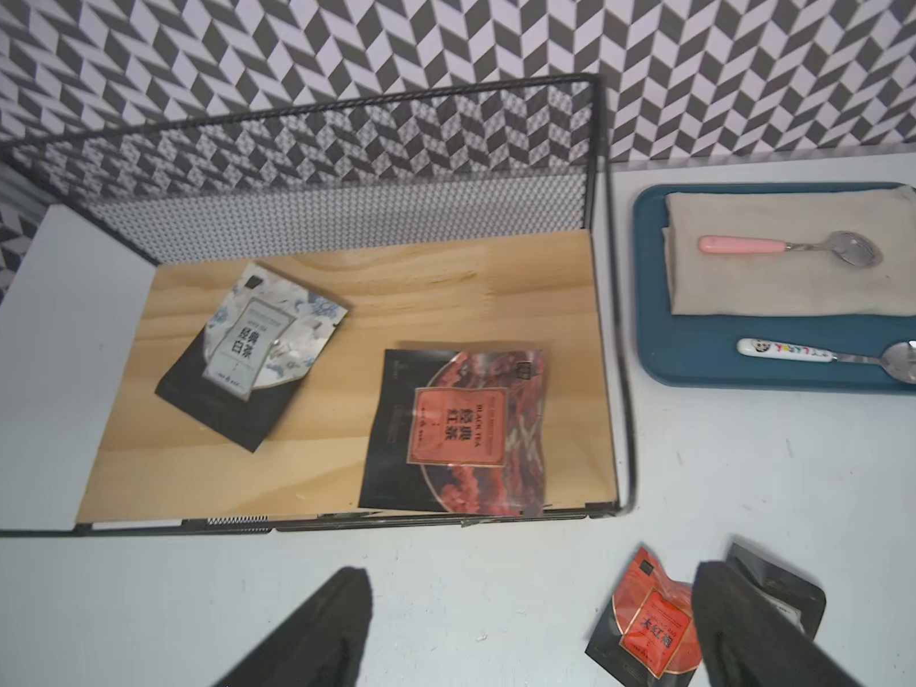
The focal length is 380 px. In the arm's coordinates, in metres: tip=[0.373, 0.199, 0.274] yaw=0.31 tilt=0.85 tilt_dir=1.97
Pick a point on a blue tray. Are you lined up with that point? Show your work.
Blue tray: at (687, 344)
Where the gripper would land if lowered vertically: (529, 539)
Gap right in the picture ≈ 0.160 m
Gap up in the picture ≈ 0.169 m
Picture right, in the arm's axes = (cos(yaw), sin(yaw)) = (cos(0.31), sin(0.31)) = (0.952, 0.305)
Picture up, in the arm's axes = (-sin(yaw), cos(yaw)) = (-0.305, 0.952)
Move = gap right · picture right + gap up · picture up = 0.160 · (0.952, 0.305) + 0.169 · (-0.305, 0.952) = (0.101, 0.210) m
Goal = tip + move = (0.373, 0.199) + (0.101, 0.210) = (0.474, 0.409) m
Distance to move = √(0.101² + 0.210²) = 0.233 m
Lined up (within 0.02 m)? 0.233 ≥ 0.02, so no
